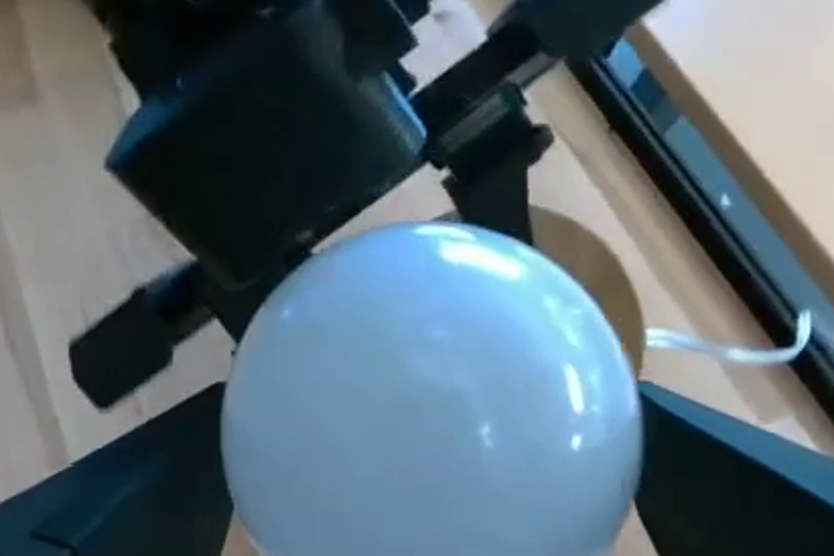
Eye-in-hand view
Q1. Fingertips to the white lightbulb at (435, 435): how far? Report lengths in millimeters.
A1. 28 millimeters

